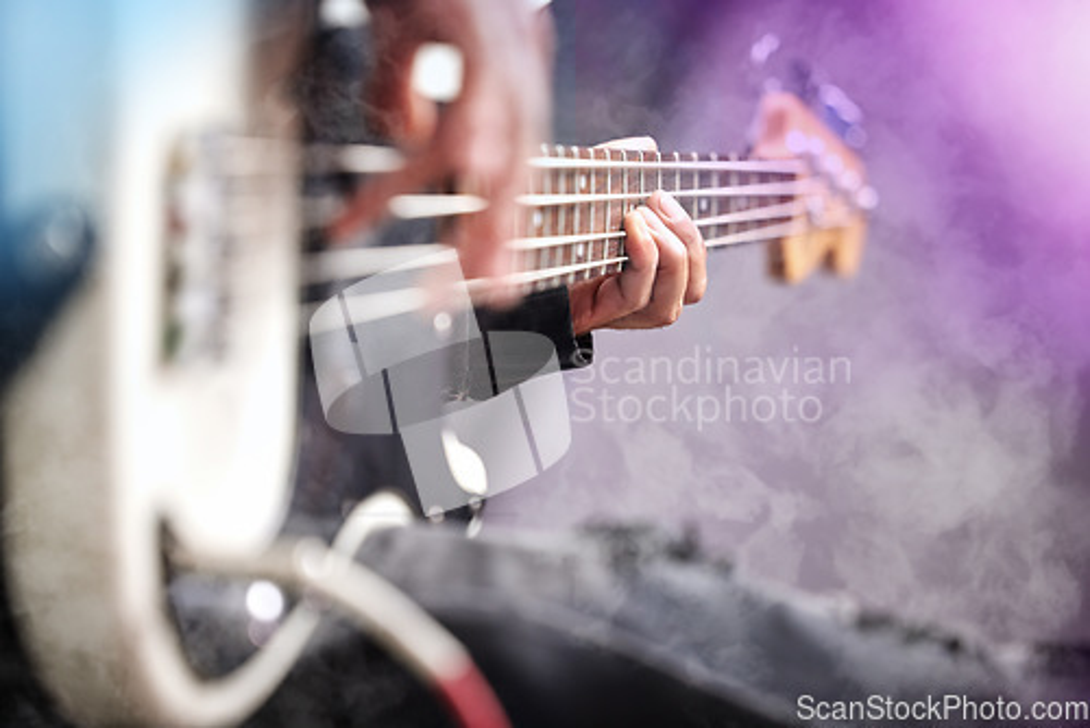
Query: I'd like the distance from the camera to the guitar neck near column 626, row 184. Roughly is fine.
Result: 1.8m
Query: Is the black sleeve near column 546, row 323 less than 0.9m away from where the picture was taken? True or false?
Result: false
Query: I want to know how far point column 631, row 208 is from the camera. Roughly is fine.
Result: 1.8m
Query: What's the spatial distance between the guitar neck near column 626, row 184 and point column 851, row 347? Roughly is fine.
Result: 0.4m
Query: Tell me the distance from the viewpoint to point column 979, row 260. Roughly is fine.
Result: 2.1m
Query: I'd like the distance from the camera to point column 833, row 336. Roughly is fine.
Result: 2.0m
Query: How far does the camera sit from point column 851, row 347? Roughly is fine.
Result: 2.0m
